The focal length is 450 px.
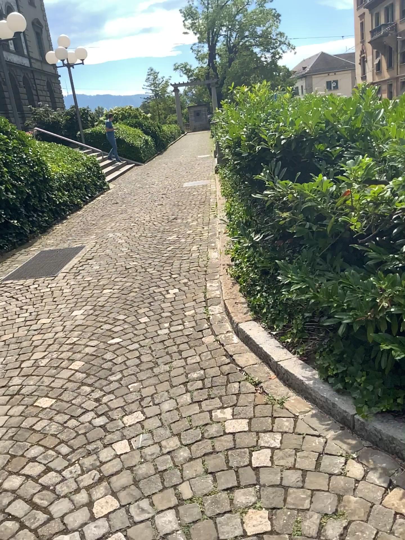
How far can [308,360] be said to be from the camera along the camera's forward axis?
247 cm

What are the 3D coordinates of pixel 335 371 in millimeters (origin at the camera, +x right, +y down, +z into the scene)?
(668, 535, 2242)

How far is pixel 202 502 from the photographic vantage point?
68.3 inches

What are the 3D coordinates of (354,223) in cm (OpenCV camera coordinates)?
(74, -20, 216)

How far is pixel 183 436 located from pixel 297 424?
1.78 feet

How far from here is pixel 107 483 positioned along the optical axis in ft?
6.28

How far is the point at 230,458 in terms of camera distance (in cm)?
195

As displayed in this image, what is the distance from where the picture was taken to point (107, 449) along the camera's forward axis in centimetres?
213

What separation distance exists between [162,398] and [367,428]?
3.49 ft

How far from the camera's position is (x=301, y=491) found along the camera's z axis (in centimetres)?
172

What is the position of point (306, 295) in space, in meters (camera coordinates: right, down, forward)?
(0.55, 0.16, 2.36)

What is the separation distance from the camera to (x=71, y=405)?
99.0 inches

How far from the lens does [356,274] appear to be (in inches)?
81.9

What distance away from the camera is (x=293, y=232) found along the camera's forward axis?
2.70 meters

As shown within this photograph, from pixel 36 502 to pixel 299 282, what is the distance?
1577mm

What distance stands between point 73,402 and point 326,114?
2.17 meters

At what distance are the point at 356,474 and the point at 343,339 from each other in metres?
0.68
